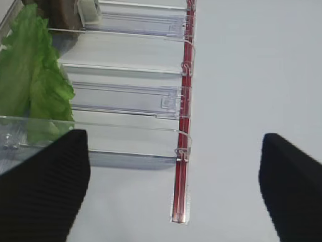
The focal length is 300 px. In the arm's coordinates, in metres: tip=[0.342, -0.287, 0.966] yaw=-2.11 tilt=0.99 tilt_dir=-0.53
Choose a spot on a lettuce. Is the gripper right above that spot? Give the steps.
Lettuce: at (31, 78)
Going straight down, the gripper lands at: (178, 228)
Offset right in the picture ~ -0.133 m
Offset up in the picture ~ 0.113 m
Picture right, in the arm's axes = (cos(yaw), sin(yaw)) = (cos(-2.11), sin(-2.11)) = (-0.513, -0.858)
Picture up, in the arm's axes = (-sin(yaw), cos(yaw)) = (0.858, -0.513)
Move = offset right * picture right + offset up * picture up = -0.133 * (-0.513, -0.858) + 0.113 * (0.858, -0.513) = (0.165, 0.056) m
Target = tip + move = (0.342, -0.287) + (0.165, 0.056) = (0.507, -0.231) m
Length of the move = sqrt(0.165**2 + 0.056**2) = 0.174 m
Lined up (within 0.02 m)? 0.174 >= 0.02, so no
